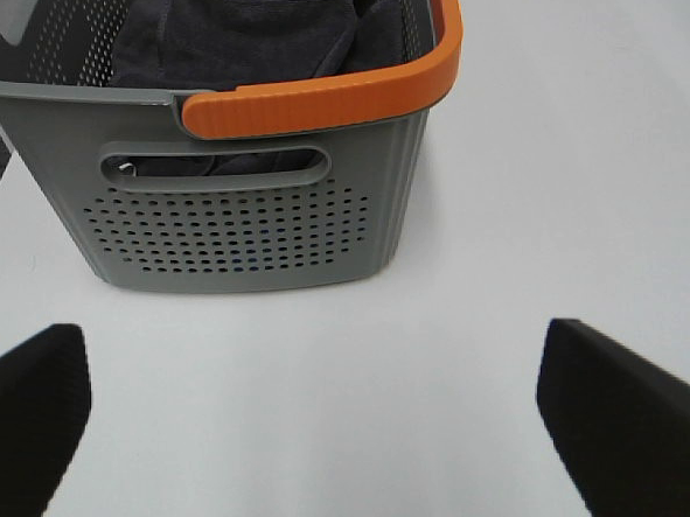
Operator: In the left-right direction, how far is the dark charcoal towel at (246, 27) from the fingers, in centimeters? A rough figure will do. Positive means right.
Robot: -5
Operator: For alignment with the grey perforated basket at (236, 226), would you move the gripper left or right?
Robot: left
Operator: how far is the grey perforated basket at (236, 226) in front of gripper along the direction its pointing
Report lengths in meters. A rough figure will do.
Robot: 0.22
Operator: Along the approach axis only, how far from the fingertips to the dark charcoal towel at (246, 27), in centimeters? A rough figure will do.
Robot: 36
